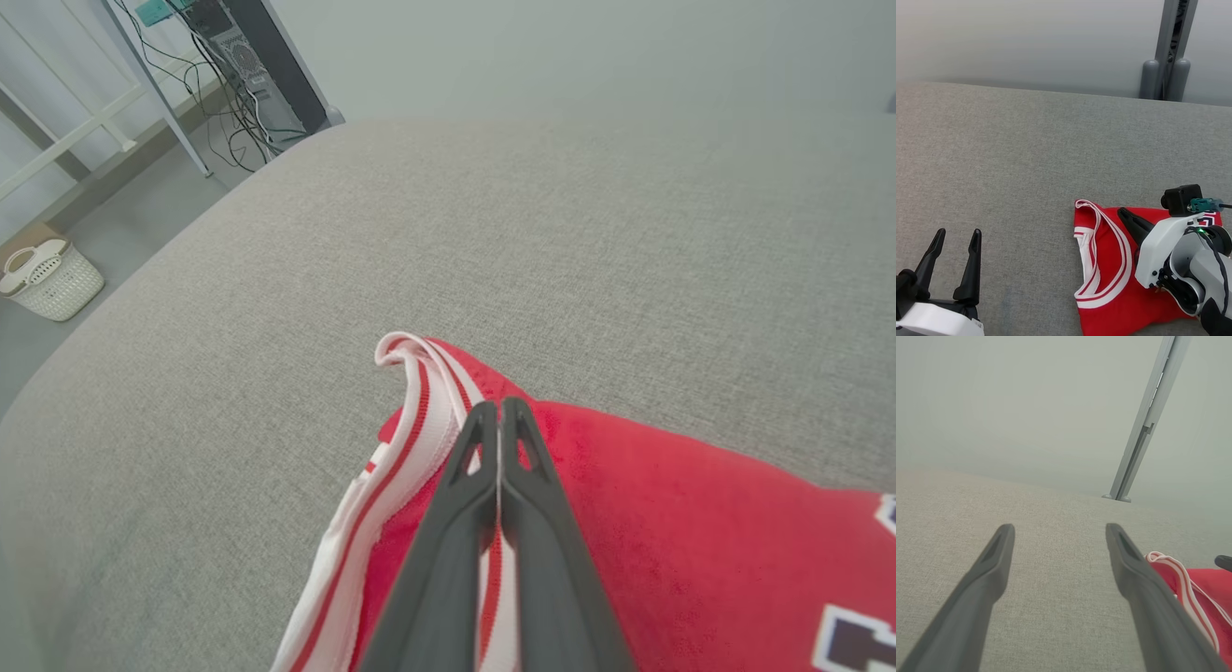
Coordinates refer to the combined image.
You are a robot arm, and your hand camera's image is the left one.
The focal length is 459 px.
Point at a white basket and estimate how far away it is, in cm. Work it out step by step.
Pixel: (50, 278)
Edge pixels: (20, 304), (77, 249)
Size in pixels = √((77 − 20)² + (304 − 249)²) = 79 px
True size ≈ 21.6 cm
Distance = focal length × true size ÷ size in pixels = 459 × 21.6 ÷ 79 = 125.5 cm
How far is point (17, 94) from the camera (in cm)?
147.8
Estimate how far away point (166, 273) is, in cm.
40.3
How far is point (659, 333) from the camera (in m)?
0.18
